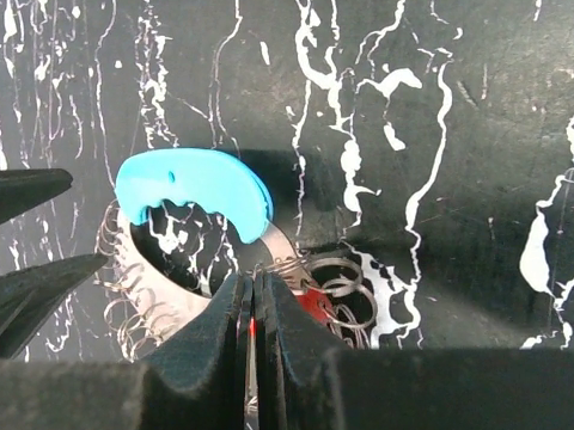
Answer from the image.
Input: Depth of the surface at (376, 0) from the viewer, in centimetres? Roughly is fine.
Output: 17 centimeters
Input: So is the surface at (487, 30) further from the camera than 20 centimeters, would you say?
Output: No
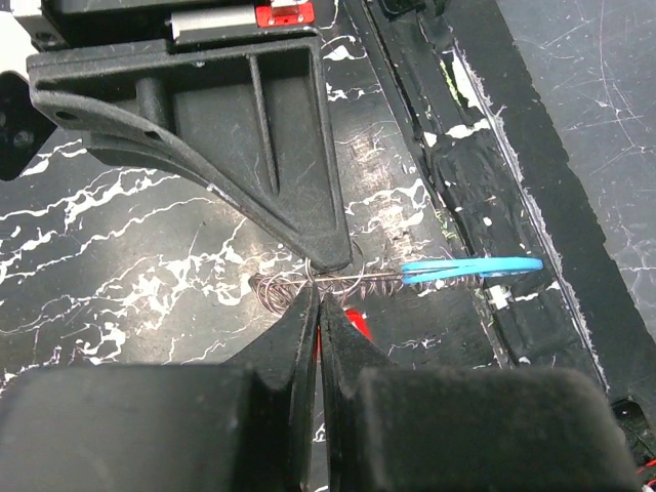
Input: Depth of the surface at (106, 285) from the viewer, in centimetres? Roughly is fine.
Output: 37 centimeters
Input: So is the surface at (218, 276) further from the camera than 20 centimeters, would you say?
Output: Yes
